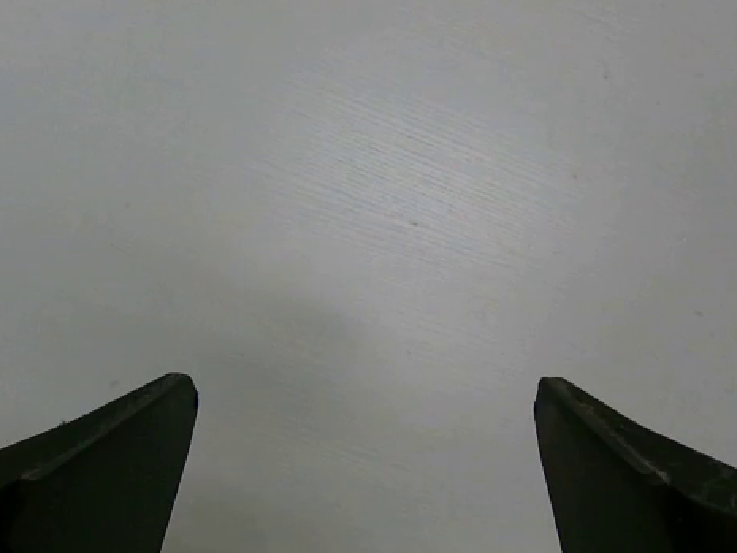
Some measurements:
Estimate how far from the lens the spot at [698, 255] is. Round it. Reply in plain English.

Maybe 43 centimetres.

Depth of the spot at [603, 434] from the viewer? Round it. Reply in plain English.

Approximately 10 centimetres.

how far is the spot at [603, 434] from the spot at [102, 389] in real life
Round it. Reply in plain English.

Around 36 centimetres.

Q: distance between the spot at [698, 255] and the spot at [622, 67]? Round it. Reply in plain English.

Close to 14 centimetres.

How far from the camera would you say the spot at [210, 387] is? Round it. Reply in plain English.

It's about 40 centimetres away.

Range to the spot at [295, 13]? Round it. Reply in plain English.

That's 41 centimetres.

